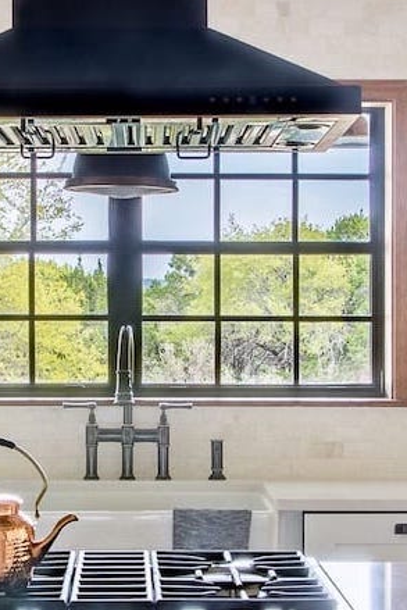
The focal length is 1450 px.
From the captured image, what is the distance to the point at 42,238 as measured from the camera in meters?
5.34

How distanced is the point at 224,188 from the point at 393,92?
0.70 m

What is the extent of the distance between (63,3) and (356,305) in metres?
2.85

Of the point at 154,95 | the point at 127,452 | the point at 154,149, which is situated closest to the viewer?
the point at 154,95

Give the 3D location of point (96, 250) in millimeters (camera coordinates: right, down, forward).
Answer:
(-395, -200, 5344)

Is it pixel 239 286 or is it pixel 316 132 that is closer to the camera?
pixel 316 132

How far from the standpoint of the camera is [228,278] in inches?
212

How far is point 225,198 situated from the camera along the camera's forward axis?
537 centimetres

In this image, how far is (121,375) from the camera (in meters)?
5.19

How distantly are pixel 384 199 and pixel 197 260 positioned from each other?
72 cm

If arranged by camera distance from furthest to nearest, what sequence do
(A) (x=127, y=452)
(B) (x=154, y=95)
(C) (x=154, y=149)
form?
(A) (x=127, y=452) → (C) (x=154, y=149) → (B) (x=154, y=95)

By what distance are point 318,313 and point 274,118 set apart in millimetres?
2740

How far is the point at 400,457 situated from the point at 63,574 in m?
2.49

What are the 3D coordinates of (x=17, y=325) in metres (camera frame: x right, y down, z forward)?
(-0.69, 0.08, 5.32)

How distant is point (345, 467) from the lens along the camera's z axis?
521 centimetres

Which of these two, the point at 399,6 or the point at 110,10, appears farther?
the point at 399,6

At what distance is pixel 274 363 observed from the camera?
212 inches

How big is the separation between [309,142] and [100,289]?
2425mm

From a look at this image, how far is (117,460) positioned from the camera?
5.14m

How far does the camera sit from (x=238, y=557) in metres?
3.13

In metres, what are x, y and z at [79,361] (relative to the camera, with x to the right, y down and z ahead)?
(-0.45, 0.21, 5.32)

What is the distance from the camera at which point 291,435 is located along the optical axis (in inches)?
205

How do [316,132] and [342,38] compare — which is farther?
[342,38]
